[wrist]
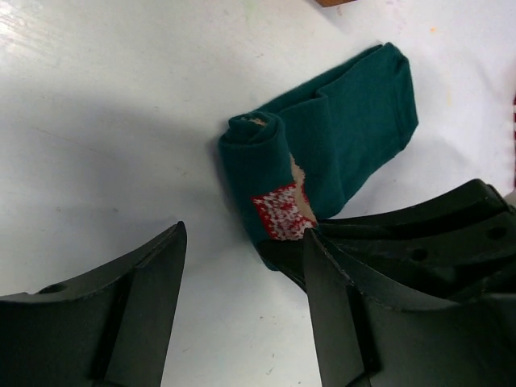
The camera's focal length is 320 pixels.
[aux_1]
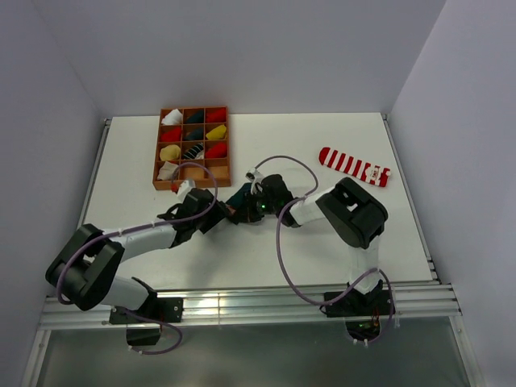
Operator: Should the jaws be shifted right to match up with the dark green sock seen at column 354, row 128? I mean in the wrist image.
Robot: yes
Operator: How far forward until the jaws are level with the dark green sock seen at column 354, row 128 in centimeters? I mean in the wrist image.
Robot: roughly 9.1 cm
